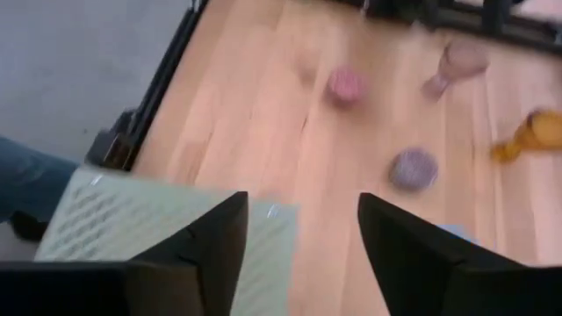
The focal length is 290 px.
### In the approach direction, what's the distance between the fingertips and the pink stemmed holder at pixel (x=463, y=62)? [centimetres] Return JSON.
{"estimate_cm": 35.9}

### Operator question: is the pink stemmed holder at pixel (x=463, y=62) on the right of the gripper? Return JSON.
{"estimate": true}

